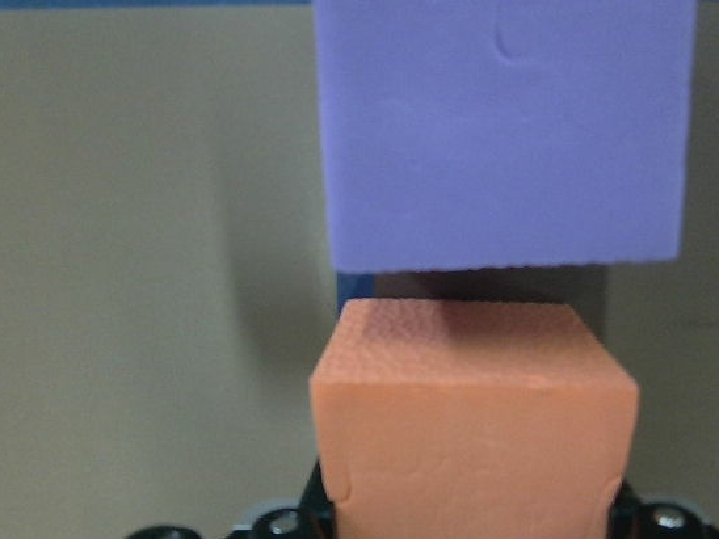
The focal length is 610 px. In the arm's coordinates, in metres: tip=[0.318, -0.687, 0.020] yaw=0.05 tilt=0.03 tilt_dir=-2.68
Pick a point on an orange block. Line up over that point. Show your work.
Orange block: pixel (474, 420)
Going straight down, the gripper lands at: (460, 461)
Gap right in the image ≈ 0.001 m
Gap up in the image ≈ 0.030 m
Image right, in the arm's axes = (cos(yaw), sin(yaw)) = (cos(0.05), sin(0.05)) = (0.999, 0.050)
Image up, in the arm's axes = (-sin(yaw), cos(yaw)) = (-0.050, 0.999)
Move = gap right × image right + gap up × image up = 0.001 × (0.999, 0.050) + 0.030 × (-0.050, 0.999) = (-0.001, 0.030) m
Target = tip + move = (0.318, -0.687) + (-0.001, 0.030) = (0.317, -0.657) m
Length of the move = √((-0.001)² + 0.030²) = 0.030 m
Lined up to begin with (within 0.02 m)? 0.030 ≥ 0.02, so no
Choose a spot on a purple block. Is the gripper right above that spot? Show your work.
Purple block: pixel (500, 131)
Going straight down, the gripper lands at: (460, 461)
Gap right in the image ≈ 0.006 m
Gap up in the image ≈ 0.080 m
Image right, in the arm's axes = (cos(yaw), sin(yaw)) = (cos(0.05), sin(0.05)) = (0.999, 0.050)
Image up, in the arm's axes = (-sin(yaw), cos(yaw)) = (-0.050, 0.999)
Move = gap right × image right + gap up × image up = 0.006 × (0.999, 0.050) + 0.080 × (-0.050, 0.999) = (0.002, 0.080) m
Target = tip + move = (0.318, -0.687) + (0.002, 0.080) = (0.320, -0.607) m
Length of the move = √(0.002² + 0.080²) = 0.080 m
Lined up (within 0.02 m)? 0.080 ≥ 0.02, so no
